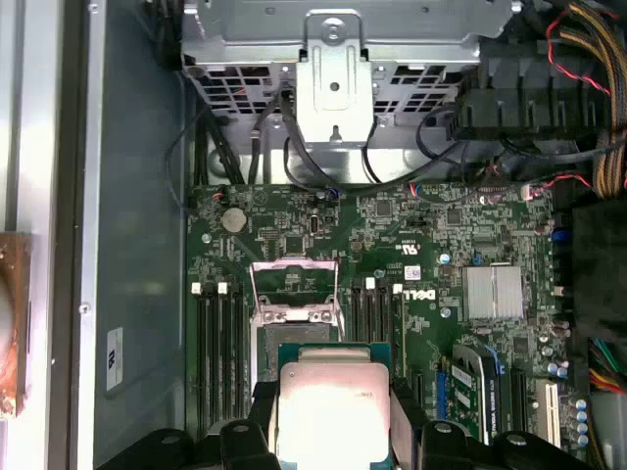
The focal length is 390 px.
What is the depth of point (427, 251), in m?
0.334
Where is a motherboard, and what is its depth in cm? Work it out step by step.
Position in the image: (438, 273)
Edges: (187, 301), (566, 323)
Apparent size = √((566 - 187)² + (323 - 301)²) = 380 px
Real size ≈ 31.7 cm
Depth = focal length × real size / apparent size = 390 × 31.7 / 380 = 32.5 cm
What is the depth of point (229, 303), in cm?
32.8
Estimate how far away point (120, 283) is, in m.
0.221
